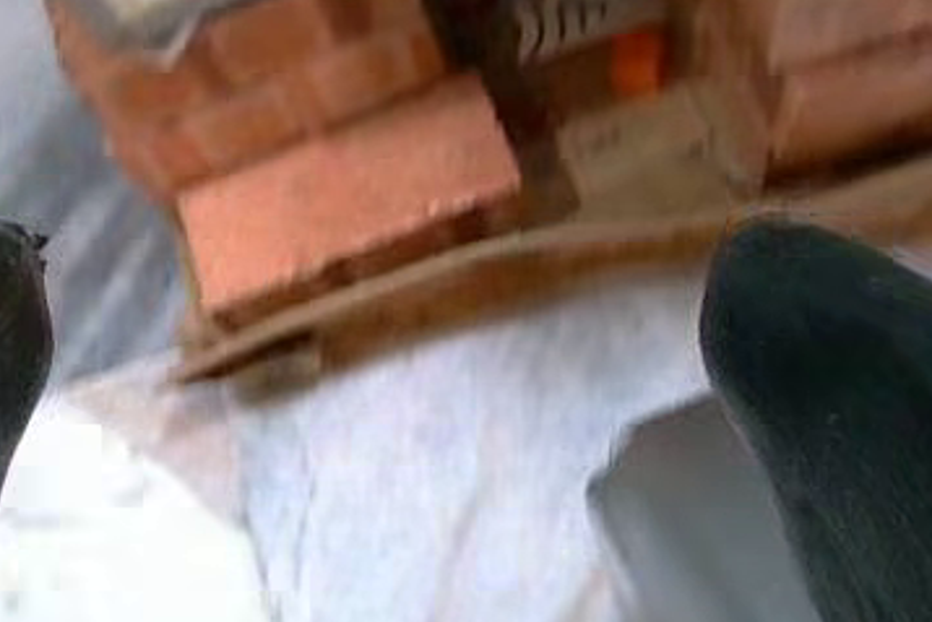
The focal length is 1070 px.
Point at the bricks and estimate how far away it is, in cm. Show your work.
Position in the image: (337, 201)
Edge pixels: (193, 267), (506, 139)
Size in the image = sqrt((506 - 193)**2 + (267 - 139)**2) = 338 px
True size ~ 20.3 cm
Depth = focal length * true size / size in the image = 1070 * 20.3 / 338 = 64.3 cm
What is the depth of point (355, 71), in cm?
62.9
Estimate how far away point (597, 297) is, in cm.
63.1
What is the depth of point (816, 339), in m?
0.082
